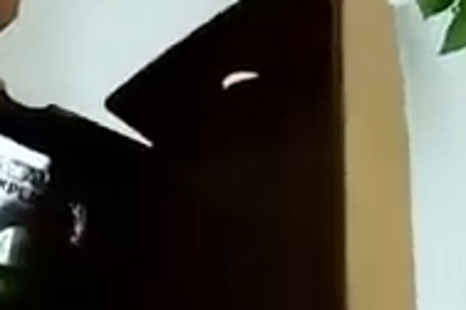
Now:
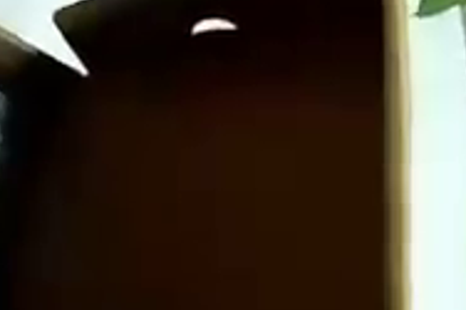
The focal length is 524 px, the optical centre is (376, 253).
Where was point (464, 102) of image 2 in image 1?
out of view
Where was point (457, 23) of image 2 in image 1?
out of view
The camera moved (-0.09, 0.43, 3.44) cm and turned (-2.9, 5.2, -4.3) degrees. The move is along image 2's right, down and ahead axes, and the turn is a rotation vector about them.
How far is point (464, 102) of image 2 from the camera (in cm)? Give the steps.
Same point in image 1: out of view, so can't triangulate
Estimated depth: about 96.9 cm
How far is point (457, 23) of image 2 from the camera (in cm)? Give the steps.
Same point in image 1: out of view, so can't triangulate
Estimated depth: about 103.6 cm
